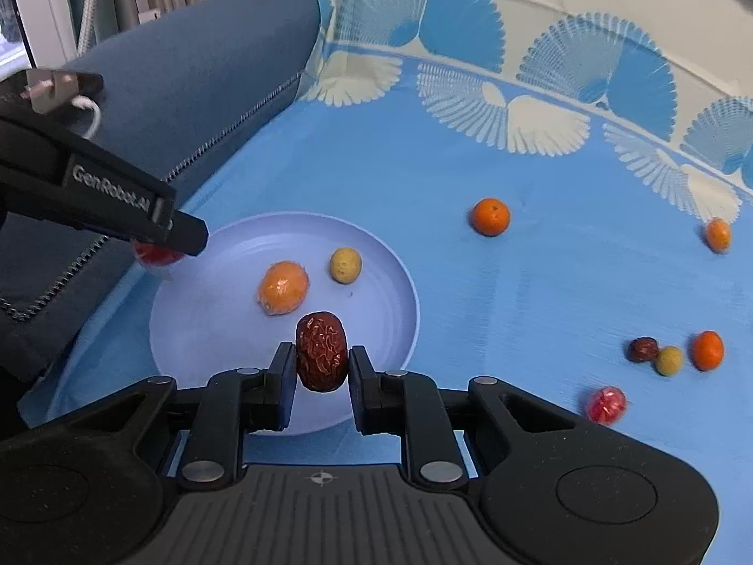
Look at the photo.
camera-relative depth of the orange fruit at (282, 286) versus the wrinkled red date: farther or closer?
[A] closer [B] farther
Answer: [B]
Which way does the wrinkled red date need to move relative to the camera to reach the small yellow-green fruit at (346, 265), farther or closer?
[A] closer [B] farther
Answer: [B]
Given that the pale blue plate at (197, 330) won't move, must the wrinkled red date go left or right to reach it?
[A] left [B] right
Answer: [A]
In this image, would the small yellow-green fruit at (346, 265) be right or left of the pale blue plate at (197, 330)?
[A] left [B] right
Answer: [B]
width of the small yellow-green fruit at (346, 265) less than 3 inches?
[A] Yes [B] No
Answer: [A]
